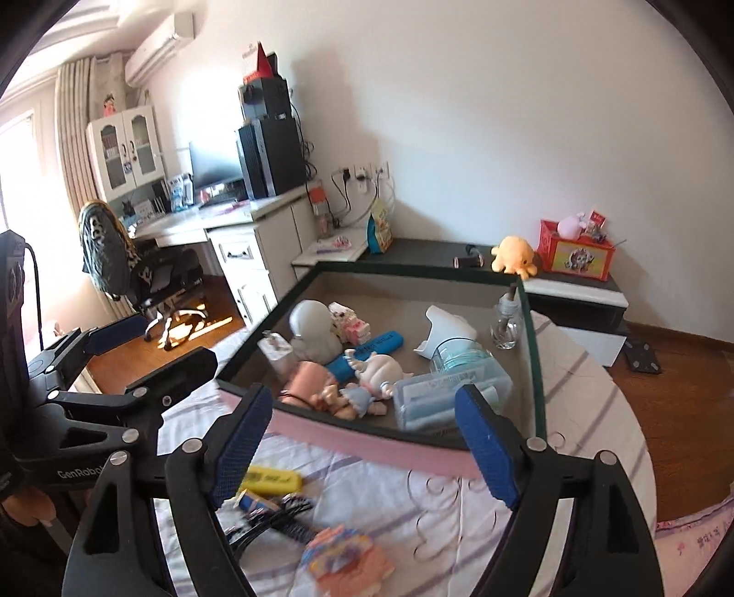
Query: Compute the depth of the charger at (275, 351) in camera coordinates. Measure in meters.
Result: It's roughly 0.267 m from the lens.
Query: Please determine whether the point at (508, 161) is closer to the camera than the doll at (371, 376).
Result: No
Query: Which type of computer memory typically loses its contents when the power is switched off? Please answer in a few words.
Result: Random-access memory (RAM)
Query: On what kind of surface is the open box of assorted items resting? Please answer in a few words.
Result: A table covered with a cloth
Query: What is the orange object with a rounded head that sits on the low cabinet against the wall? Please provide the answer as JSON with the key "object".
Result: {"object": "plush toy"}
Query: Now find how far the doll at (371, 376) is from the charger at (275, 351). Measure in meters.
Result: approx 0.098 m
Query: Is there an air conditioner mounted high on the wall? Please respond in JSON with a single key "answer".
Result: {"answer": "yes"}
